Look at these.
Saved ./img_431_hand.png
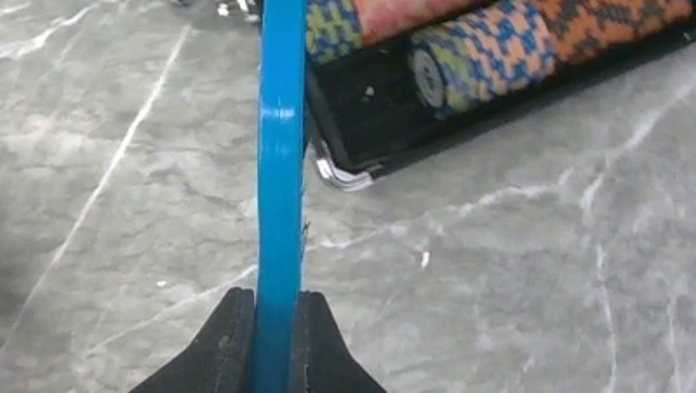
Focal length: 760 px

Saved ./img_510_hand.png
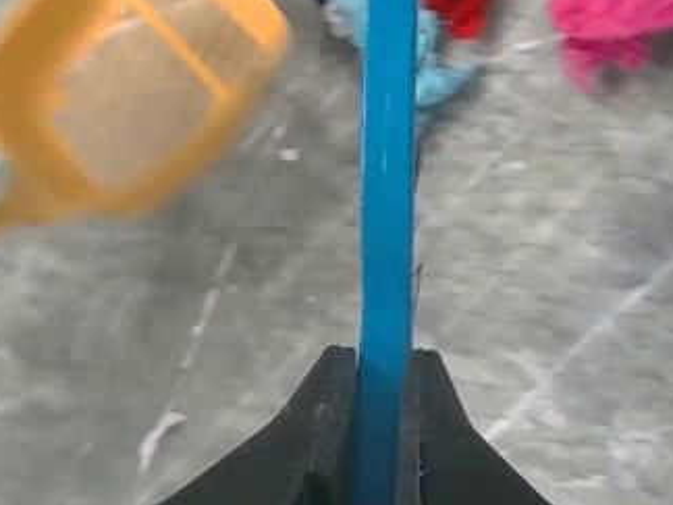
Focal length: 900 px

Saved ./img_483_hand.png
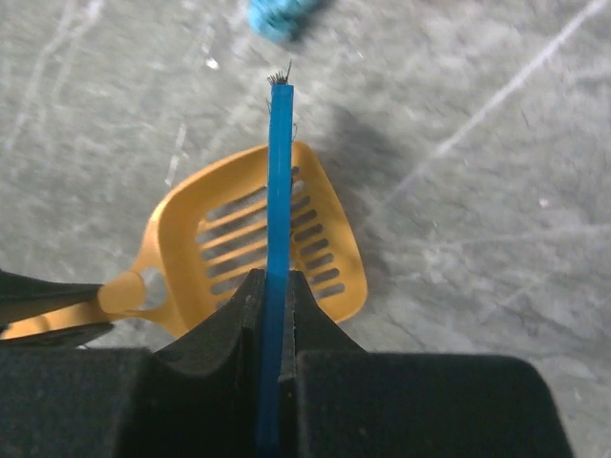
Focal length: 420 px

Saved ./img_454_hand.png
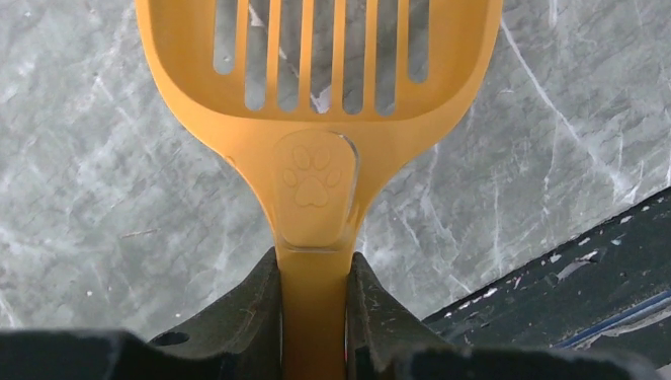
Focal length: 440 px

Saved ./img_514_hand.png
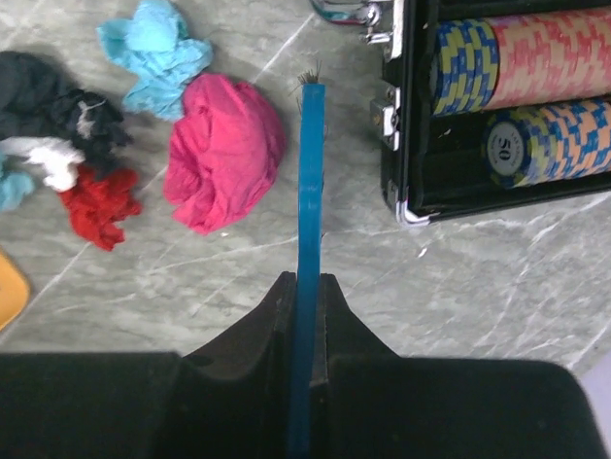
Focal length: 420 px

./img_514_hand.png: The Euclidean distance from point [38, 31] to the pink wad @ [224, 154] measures 3.5 inches.
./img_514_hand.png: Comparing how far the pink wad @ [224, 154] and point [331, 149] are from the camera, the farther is point [331, 149].
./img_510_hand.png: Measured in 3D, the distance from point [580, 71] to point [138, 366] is 8.9 inches.
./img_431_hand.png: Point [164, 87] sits 14.1 inches from the camera.
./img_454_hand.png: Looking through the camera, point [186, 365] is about 2.0 inches away.
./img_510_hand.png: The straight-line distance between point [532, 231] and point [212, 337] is 5.7 inches.
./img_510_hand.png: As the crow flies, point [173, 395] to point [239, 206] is 3.4 inches.
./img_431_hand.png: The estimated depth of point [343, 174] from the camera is 13.1 inches.
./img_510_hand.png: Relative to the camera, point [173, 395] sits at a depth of 15.6 inches.
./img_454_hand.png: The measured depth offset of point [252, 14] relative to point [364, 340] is 3.6 inches.
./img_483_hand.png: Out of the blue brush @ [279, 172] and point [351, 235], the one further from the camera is point [351, 235].
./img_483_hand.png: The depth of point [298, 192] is 8.7 inches.
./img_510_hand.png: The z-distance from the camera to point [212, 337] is 15.3 inches.
